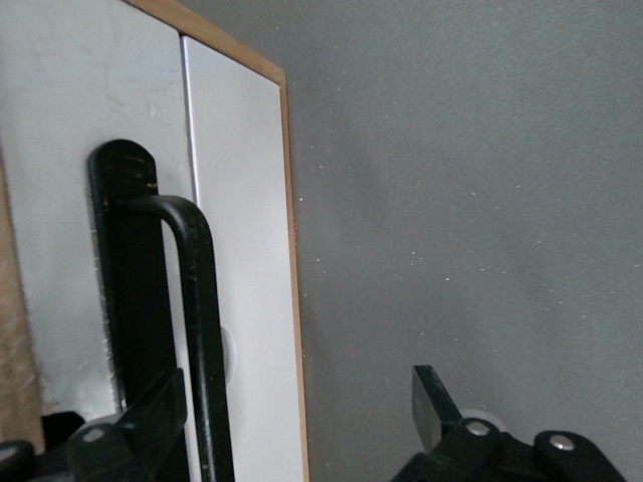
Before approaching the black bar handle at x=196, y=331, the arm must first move 4 cm to the left and 3 cm up.
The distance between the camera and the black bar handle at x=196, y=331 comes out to 14 cm.
